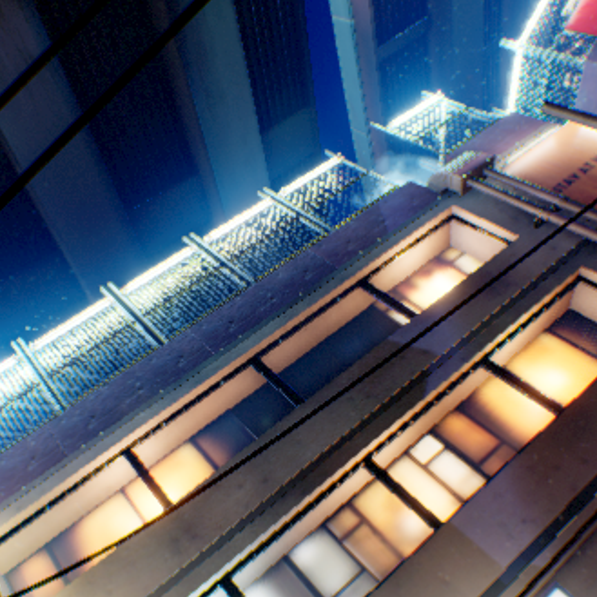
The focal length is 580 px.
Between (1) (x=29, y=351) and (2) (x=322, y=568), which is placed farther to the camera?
(1) (x=29, y=351)

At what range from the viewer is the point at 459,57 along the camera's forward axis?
29548 millimetres

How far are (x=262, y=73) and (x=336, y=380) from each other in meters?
19.4

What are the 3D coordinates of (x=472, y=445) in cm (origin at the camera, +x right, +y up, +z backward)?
(298, -256, -990)

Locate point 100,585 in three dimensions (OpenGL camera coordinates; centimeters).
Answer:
(-287, -416, -789)

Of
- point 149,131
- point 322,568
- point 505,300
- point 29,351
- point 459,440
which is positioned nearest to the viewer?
point 322,568

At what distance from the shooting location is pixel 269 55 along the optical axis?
2572 centimetres

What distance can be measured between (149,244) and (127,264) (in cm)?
208

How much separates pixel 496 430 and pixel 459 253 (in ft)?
15.5

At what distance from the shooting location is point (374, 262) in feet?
39.6

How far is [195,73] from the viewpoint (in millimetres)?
21942

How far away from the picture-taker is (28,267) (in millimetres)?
22351

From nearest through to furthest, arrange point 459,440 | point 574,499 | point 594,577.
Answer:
1. point 594,577
2. point 574,499
3. point 459,440

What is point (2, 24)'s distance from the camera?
17.2m

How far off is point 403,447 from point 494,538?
2510mm

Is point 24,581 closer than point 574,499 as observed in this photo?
No

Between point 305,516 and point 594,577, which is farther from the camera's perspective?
point 305,516

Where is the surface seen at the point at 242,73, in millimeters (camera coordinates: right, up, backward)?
(-2222, 8508, -23276)

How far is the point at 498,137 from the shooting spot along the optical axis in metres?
14.7

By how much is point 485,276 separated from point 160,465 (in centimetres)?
708

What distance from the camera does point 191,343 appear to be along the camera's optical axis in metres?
11.1

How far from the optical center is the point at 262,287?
39.4ft

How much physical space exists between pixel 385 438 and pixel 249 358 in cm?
305
